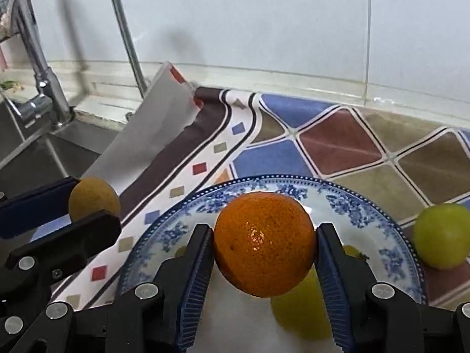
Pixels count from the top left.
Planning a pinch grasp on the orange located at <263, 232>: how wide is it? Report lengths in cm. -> roughly 4 cm
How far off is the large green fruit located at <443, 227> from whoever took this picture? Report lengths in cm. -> roughly 18 cm
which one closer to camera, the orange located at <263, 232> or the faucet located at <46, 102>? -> the orange
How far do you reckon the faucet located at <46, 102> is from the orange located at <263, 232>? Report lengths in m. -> roughly 0.51 m
